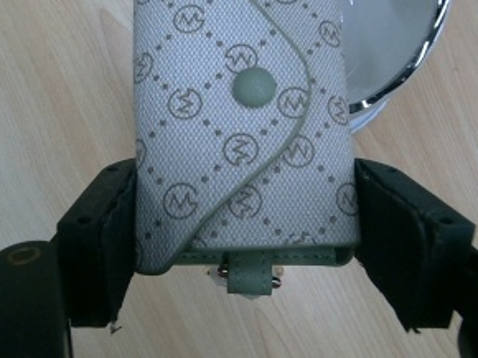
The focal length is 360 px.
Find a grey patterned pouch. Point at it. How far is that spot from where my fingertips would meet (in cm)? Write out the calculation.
Where the fingertips would meet: pixel (245, 180), depth ~ 11.2 cm
Grey patterned pouch: pixel (248, 192), depth ~ 8.1 cm
Forward = object depth - fingertip depth = 8.1 - 11.2 = -3.1 cm
Right of the fingertips ~ -0.2 cm
Down from the fingertips ~ 0.1 cm
Total distance = sqrt(forward**2 + right**2 + down**2) = sqrt((-3.1)**2 + (-0.2)**2 + 0.1**2) = 3.1 cm
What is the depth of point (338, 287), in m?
0.250
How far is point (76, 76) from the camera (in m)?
0.229
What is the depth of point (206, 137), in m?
0.081
